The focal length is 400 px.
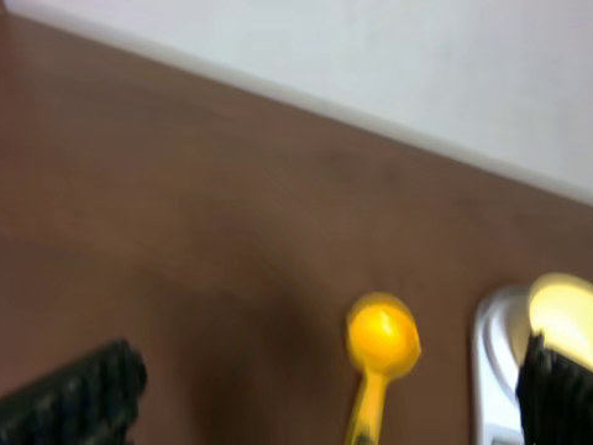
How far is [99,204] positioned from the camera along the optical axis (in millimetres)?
420

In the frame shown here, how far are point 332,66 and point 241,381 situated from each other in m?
0.43

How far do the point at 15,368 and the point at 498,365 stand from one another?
0.39 m

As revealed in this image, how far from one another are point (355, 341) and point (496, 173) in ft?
1.27

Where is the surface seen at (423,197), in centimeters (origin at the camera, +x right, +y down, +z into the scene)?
(17.0, -3.4, 52.4)

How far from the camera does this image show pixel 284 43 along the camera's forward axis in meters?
0.56

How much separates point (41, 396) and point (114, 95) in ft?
1.75

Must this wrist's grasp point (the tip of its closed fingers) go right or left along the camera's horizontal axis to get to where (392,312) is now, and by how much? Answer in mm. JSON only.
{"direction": "right", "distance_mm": 89}

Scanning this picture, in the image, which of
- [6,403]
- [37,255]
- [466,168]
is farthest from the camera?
[466,168]

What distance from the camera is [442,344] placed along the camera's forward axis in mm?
389

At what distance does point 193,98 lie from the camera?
561mm

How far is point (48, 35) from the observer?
58.6 cm

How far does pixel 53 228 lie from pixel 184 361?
182 mm

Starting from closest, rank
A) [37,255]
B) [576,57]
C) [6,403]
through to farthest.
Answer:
[6,403] → [37,255] → [576,57]

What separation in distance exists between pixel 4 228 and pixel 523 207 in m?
0.62

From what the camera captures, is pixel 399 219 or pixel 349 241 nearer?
pixel 349 241

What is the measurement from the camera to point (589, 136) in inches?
21.59

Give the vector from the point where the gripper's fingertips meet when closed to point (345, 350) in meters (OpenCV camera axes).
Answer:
(0.037, 0.084, 0.272)

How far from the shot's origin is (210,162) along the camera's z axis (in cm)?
48.9

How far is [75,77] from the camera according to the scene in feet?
1.77

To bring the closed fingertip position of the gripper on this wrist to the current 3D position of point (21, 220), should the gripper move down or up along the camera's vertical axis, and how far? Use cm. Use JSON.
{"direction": "up", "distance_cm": 3.5}

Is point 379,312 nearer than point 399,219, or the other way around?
point 379,312

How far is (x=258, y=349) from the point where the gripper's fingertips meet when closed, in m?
0.27

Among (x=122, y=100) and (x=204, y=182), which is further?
(x=122, y=100)

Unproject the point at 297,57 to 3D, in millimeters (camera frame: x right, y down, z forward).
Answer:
(2, -234, 571)

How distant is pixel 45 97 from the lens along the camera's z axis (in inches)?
19.87

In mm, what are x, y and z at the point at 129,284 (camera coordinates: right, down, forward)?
(-148, 56, 371)
